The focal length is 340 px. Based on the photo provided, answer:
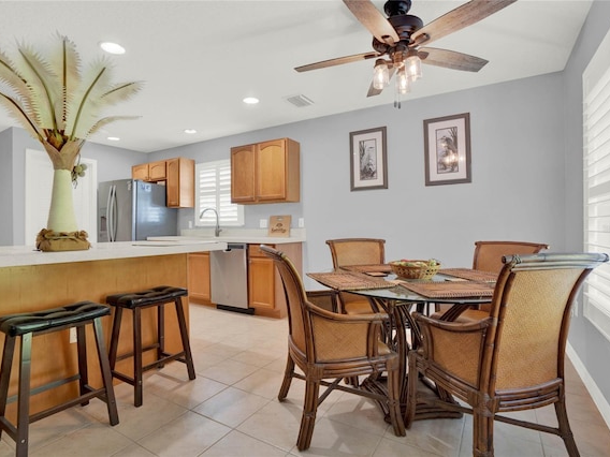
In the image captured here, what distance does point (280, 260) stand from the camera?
156 cm

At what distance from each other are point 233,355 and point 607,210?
2.83 meters

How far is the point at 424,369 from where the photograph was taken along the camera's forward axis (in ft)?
5.29

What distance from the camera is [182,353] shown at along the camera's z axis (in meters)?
2.27

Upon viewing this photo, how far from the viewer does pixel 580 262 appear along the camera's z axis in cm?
123

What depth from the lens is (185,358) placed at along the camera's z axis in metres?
2.35

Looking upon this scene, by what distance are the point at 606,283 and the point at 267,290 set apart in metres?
2.97

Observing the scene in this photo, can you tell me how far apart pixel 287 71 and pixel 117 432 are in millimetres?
2880

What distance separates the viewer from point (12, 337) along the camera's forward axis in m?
1.47

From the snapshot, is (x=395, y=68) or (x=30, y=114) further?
(x=395, y=68)

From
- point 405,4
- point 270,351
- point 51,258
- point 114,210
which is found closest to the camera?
point 51,258

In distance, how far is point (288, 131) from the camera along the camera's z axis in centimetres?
455

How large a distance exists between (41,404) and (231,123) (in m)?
3.58

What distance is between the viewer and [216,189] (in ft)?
17.2

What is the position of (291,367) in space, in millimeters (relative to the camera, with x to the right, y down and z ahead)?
(-81, 824, 2020)

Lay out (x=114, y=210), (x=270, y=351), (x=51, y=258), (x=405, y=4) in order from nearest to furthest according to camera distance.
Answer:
(x=51, y=258)
(x=405, y=4)
(x=270, y=351)
(x=114, y=210)

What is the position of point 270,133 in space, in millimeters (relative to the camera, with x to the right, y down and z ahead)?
(-486, -1314, 4705)

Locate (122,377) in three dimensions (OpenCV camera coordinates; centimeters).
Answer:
(-108, 88, 199)

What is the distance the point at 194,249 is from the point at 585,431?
2.44m

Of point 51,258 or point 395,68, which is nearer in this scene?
point 51,258

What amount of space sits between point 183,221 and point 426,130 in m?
4.01

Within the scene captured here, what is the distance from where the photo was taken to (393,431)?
69.4 inches

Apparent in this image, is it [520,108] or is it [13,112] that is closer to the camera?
[13,112]
